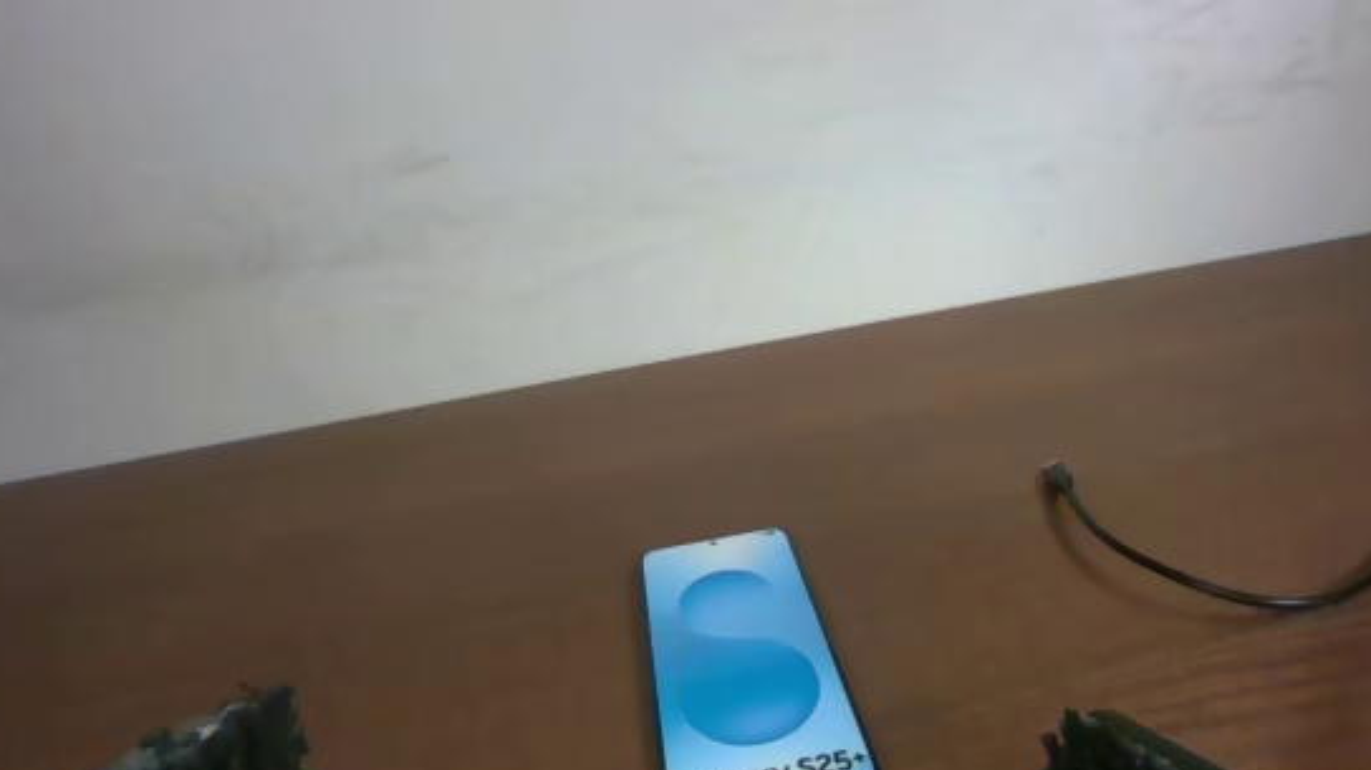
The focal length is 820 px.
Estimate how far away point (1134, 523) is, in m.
0.395
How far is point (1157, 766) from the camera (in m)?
0.080
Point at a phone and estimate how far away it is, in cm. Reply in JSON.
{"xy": [761, 733], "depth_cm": 30.3}
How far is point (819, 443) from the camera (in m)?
0.499
